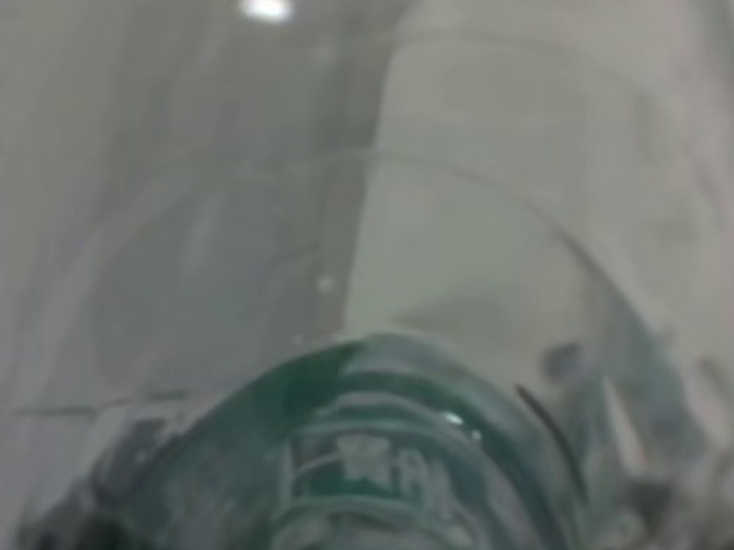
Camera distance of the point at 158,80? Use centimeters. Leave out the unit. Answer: 28
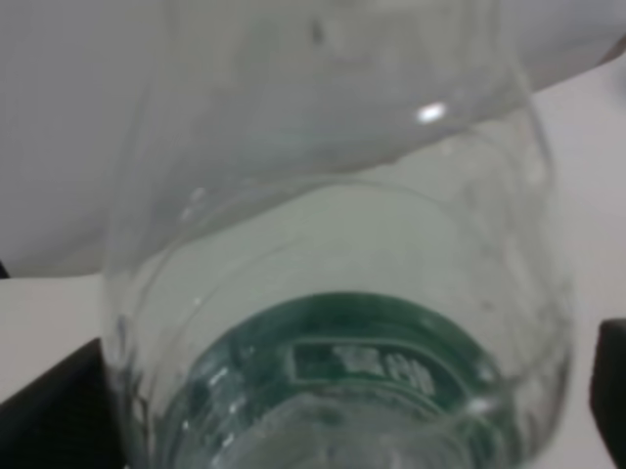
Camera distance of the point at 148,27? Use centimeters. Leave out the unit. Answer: 21
